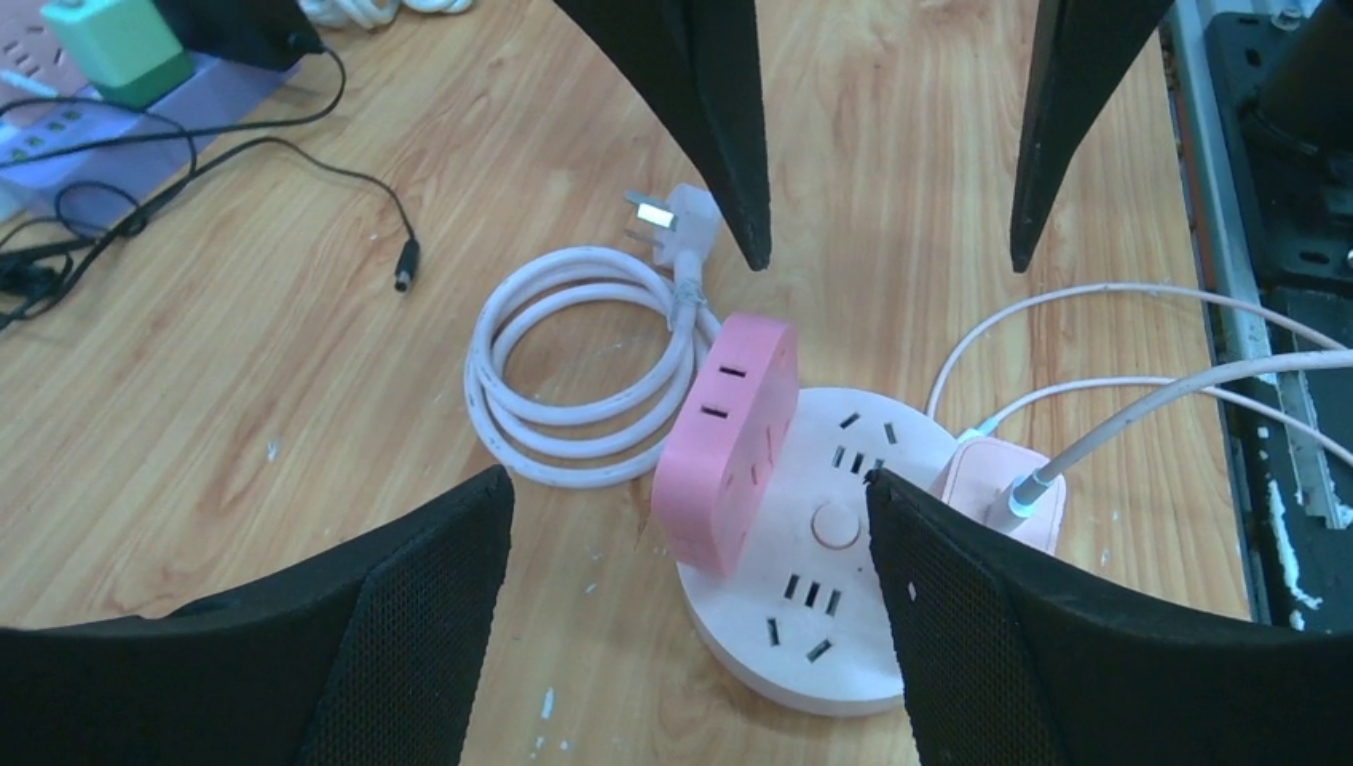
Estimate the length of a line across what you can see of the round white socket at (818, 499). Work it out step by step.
Real size ~ 10.0 cm
Edge pixels: (775, 699), (842, 390)
Size in pixels = sqrt((842 - 775)**2 + (699 - 390)**2) = 316 px
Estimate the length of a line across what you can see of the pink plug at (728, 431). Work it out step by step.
Real size ~ 6.8 cm
Edge pixels: (680, 560), (770, 319)
Size in pixels = sqrt((770 - 680)**2 + (560 - 319)**2) = 257 px
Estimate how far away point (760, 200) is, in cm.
18.1
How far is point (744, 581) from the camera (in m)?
0.203
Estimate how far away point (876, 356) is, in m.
0.279
